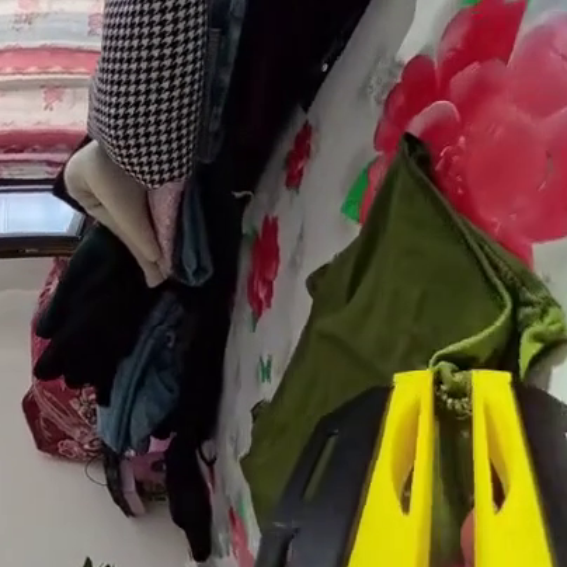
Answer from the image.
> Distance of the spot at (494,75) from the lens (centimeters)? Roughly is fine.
19 cm
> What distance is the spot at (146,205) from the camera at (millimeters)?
716 mm
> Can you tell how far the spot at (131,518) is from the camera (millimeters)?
1437 mm
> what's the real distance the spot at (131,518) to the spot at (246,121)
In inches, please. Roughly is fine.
61 in
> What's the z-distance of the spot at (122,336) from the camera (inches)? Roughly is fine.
32 in
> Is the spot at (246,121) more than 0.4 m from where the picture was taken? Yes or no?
yes
